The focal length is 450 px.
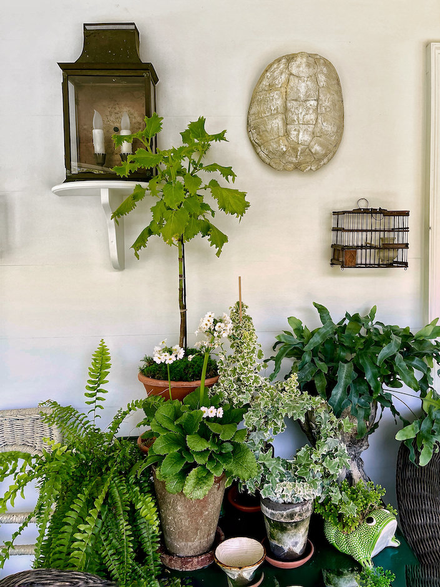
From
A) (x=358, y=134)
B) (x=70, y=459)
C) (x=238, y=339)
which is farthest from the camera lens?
(x=358, y=134)

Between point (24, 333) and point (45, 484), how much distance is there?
0.76 meters

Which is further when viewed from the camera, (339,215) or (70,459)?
(339,215)

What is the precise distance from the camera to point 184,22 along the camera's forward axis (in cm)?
169

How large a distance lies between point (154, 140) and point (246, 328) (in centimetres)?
76

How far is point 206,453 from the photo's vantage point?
3.84 feet

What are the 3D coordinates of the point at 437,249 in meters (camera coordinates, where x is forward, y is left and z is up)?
(1.72, -0.83, 0.17)

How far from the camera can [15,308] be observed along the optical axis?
173 centimetres

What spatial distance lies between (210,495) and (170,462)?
6.8 inches

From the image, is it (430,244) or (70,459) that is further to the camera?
(430,244)

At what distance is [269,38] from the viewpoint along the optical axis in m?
1.70

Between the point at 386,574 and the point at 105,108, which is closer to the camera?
the point at 386,574

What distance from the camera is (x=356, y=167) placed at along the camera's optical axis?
5.74 feet

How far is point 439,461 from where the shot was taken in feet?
5.11

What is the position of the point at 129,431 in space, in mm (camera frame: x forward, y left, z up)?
(1757, 353, -537)

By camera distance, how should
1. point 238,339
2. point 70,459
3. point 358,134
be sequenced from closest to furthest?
1. point 70,459
2. point 238,339
3. point 358,134

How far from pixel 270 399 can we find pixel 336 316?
23.1 inches

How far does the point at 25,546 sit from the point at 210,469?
99 cm

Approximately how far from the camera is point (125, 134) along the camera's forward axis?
1.54 meters

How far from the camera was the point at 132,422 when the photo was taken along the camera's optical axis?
176 centimetres

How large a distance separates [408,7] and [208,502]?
1885mm

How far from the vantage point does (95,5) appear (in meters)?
1.67

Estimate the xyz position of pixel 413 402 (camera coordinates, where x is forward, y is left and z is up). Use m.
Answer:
(1.78, -0.76, -0.43)
